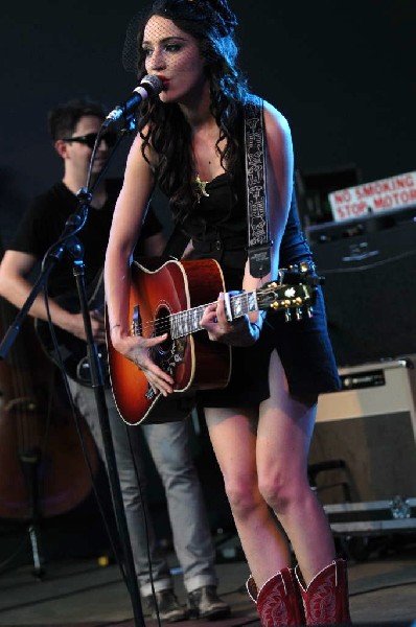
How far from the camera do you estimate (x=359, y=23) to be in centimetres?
990

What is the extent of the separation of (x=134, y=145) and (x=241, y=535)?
1.13 metres

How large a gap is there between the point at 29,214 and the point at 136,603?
105 inches

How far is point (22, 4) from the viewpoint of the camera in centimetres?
935

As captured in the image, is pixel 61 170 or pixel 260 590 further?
pixel 61 170

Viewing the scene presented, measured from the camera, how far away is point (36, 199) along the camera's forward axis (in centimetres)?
691

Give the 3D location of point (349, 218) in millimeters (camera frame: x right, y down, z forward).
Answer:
(637, -425, 7608)

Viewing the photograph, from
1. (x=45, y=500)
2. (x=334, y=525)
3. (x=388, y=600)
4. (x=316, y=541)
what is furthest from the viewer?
(x=45, y=500)

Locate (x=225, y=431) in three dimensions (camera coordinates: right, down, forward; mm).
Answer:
(44, 303, 4357)

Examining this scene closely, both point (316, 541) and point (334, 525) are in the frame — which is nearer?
point (316, 541)

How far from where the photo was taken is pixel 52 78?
30.9 ft

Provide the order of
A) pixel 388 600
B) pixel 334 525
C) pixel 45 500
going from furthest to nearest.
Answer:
1. pixel 45 500
2. pixel 334 525
3. pixel 388 600

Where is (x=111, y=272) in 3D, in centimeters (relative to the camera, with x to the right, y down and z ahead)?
(-28, -12, 486)

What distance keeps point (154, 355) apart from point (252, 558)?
2.08ft

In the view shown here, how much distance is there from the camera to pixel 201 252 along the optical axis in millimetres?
4573

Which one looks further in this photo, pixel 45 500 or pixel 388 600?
pixel 45 500

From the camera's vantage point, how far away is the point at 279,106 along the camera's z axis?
9780 millimetres

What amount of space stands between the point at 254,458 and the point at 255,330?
0.47 m

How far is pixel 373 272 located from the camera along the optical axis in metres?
7.36

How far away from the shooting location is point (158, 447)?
6364 mm

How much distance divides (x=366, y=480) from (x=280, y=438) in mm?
3074

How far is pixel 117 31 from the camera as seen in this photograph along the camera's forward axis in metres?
9.45

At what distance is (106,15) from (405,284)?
3.07 meters
